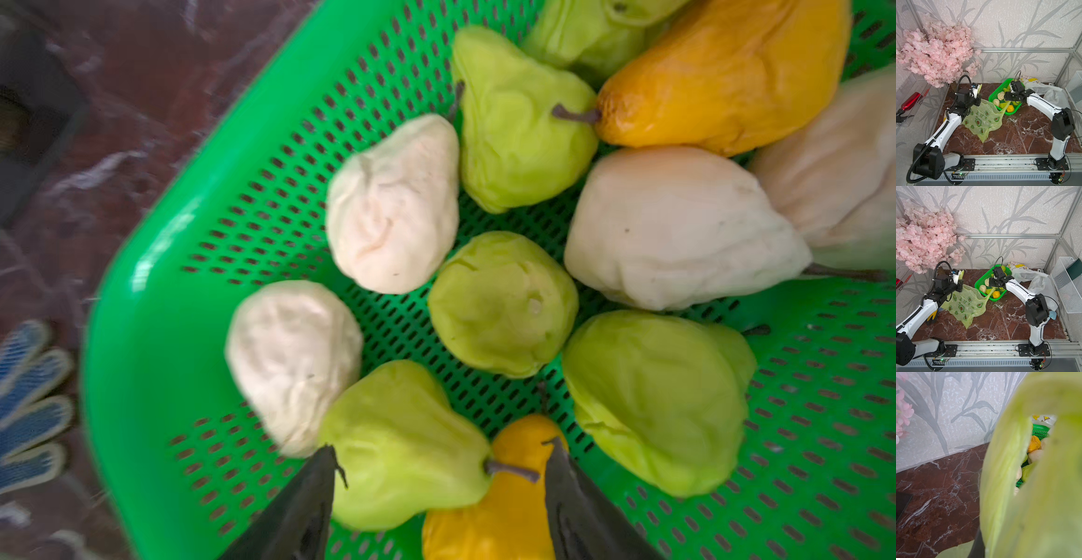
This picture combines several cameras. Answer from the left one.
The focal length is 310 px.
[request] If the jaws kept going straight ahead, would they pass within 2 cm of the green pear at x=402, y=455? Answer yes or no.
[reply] No
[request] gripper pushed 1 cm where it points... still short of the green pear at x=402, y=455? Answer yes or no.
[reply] Yes
